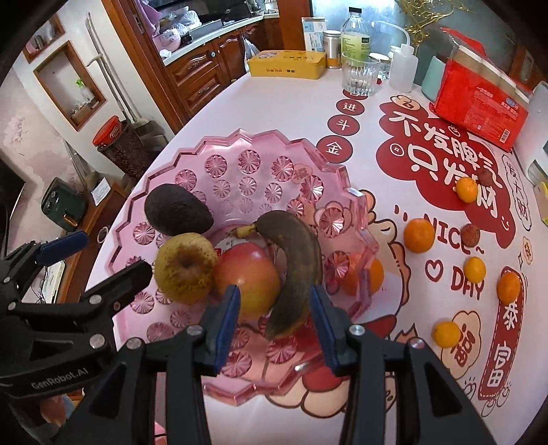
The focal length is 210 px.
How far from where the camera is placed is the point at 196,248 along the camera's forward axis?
0.18 m

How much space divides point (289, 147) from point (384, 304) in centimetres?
20.2

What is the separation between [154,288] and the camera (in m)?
0.21

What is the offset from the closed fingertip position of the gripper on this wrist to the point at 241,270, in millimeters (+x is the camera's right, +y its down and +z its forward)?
(-28, -8, 41)

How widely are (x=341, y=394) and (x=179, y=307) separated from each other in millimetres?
202

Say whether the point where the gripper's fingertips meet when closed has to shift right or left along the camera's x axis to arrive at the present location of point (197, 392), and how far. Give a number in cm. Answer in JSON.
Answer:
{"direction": "left", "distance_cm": 2.5}

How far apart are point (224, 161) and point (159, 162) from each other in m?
0.19

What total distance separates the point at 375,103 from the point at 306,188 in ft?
1.01

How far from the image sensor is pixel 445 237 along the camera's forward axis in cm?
21.3

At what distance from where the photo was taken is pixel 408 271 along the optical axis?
20.7cm

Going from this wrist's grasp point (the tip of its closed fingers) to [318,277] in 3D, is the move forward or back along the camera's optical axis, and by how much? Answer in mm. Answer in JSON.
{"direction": "forward", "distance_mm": 35}

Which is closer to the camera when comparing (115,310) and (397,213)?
(115,310)

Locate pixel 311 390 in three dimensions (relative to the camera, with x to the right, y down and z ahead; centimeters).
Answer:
(3.8, 16.2, 17.3)

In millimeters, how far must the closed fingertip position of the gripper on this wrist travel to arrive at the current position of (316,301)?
36

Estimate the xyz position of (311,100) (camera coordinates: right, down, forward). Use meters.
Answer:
(0.073, -0.270, 0.352)

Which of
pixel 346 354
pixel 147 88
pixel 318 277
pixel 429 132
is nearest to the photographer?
pixel 346 354

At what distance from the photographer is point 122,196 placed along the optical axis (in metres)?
1.00

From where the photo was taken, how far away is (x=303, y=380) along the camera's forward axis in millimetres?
179

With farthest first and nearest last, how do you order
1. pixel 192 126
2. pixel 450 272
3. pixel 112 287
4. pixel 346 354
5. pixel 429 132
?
pixel 192 126
pixel 429 132
pixel 450 272
pixel 112 287
pixel 346 354

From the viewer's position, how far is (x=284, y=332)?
155 mm

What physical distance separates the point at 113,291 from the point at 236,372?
11.7 centimetres

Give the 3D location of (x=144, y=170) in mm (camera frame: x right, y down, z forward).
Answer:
(-831, -414, 1106)

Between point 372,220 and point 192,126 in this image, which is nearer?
point 372,220

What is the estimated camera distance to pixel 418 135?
0.29 metres

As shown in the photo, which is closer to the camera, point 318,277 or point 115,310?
point 115,310

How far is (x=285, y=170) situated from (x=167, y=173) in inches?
5.95

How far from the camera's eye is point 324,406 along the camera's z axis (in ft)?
0.54
